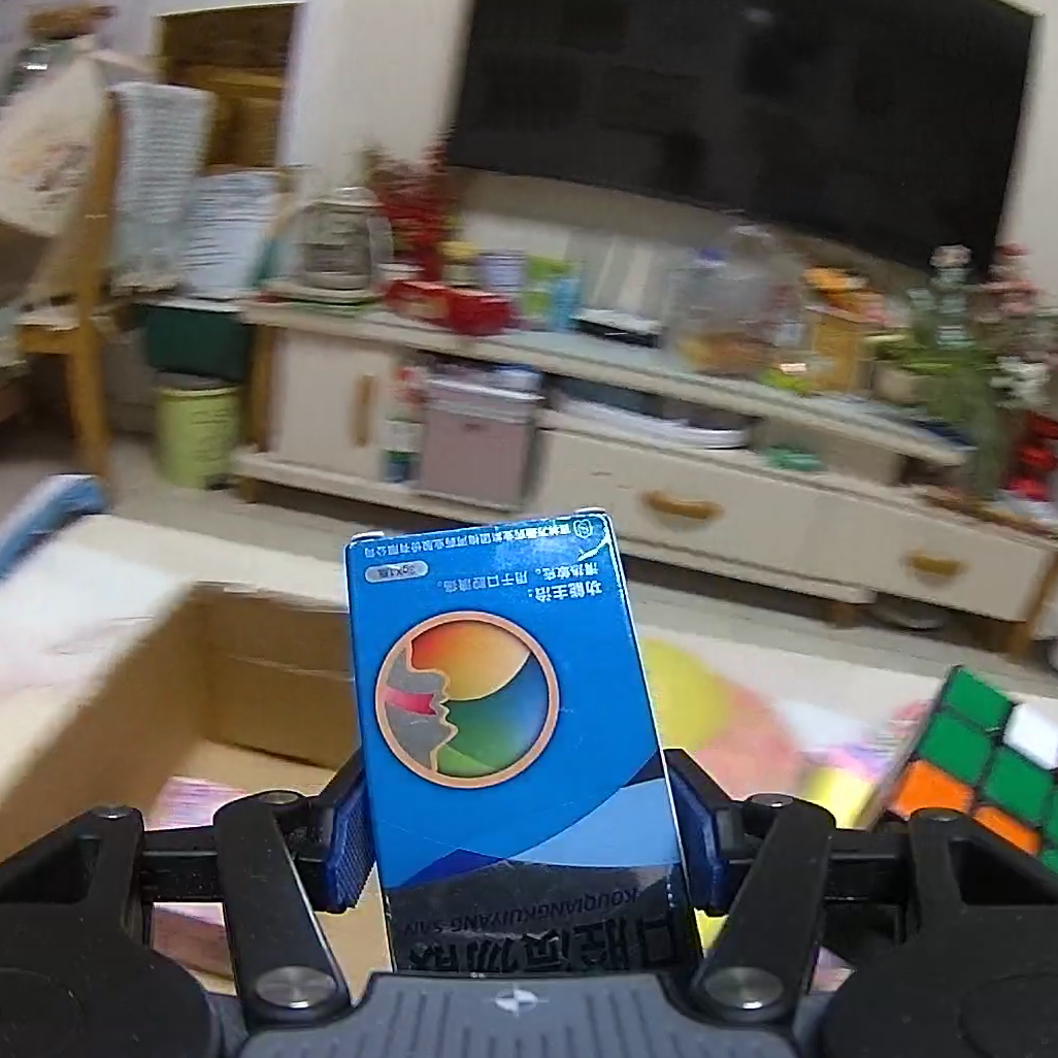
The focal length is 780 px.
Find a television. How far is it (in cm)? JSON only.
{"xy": [739, 100], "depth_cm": 122.4}
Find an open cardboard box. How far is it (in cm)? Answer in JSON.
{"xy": [254, 669], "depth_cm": 33.4}
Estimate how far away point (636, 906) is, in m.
0.109
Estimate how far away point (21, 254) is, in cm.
115.2
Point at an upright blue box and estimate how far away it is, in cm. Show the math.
Pixel: (507, 708)
Edge pixels: (365, 772), (655, 734)
Size in pixels = √((655 - 365)² + (772 - 734)²) = 292 px
Real size ≈ 4.6 cm
Depth = focal length · real size / size in pixels = 780 · 4.6 / 292 = 12.3 cm
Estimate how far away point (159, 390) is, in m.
1.458
